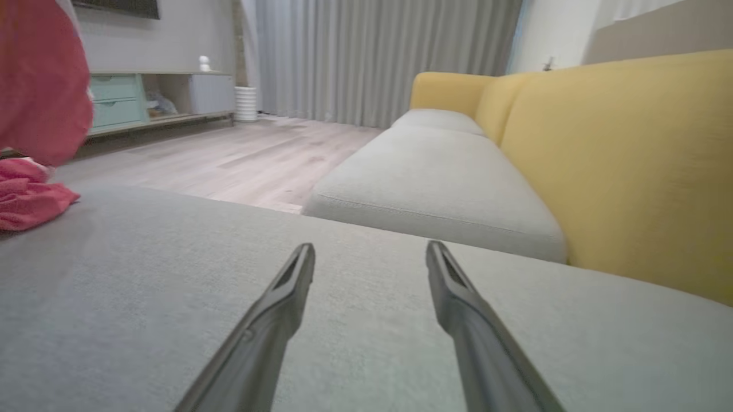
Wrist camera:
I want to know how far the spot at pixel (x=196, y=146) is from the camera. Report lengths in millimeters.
2119 mm
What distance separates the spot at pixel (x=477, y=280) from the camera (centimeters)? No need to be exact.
30 cm
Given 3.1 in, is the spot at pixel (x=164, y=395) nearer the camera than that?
No
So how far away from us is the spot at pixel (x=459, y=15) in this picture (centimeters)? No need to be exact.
293 cm
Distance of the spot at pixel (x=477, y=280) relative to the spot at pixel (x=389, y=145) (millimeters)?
738 mm
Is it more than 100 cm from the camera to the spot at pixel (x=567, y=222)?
No
